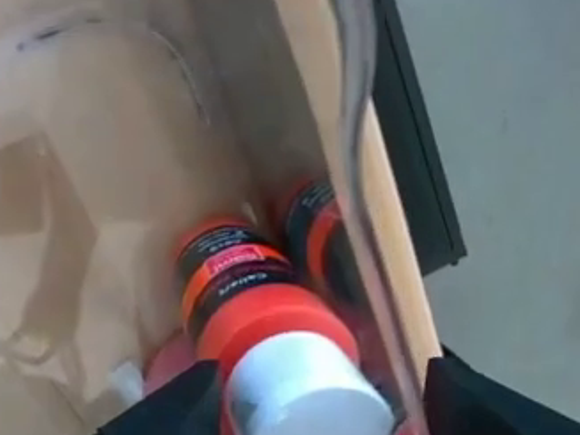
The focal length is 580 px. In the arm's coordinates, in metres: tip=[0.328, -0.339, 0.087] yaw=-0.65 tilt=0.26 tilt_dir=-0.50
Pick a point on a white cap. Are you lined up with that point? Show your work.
White cap: pixel (311, 412)
Spot straight below the gripper: (338, 387)
Error right in the image ≈ -0.009 m
Error up in the image ≈ 0.002 m
Image right, in the arm's axes = (cos(yaw), sin(yaw)) = (cos(-0.65), sin(-0.65)) = (0.796, -0.605)
Image up, in the arm's axes = (-sin(yaw), cos(yaw)) = (0.605, 0.796)
Move = error right · image right + error up · image up = -0.009 · (0.796, -0.605) + 0.002 · (0.605, 0.796) = (-0.006, 0.007) m
New position = tip + move = (0.328, -0.339) + (-0.006, 0.007) = (0.322, -0.332) m
Distance to move = √((-0.006)² + 0.007²) = 0.009 m
Lined up (within 0.02 m)? 0.009 < 0.02, so yes
